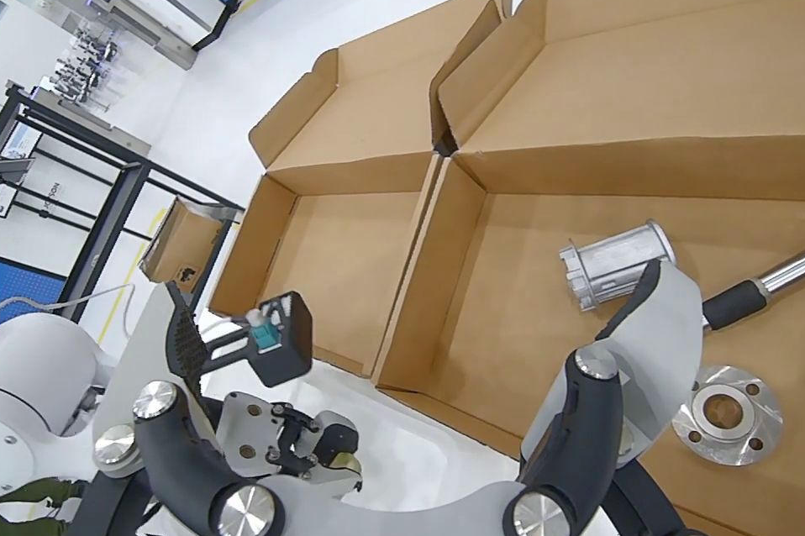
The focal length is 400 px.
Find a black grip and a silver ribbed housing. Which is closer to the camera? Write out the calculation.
Black grip: at (736, 304), depth: about 23.2 cm
Silver ribbed housing: at (615, 263), depth: about 25.7 cm
Depths: 23.2 < 25.7
Answer: black grip
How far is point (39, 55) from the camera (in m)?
4.031
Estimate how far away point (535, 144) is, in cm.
31.0
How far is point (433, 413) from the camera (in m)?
0.296
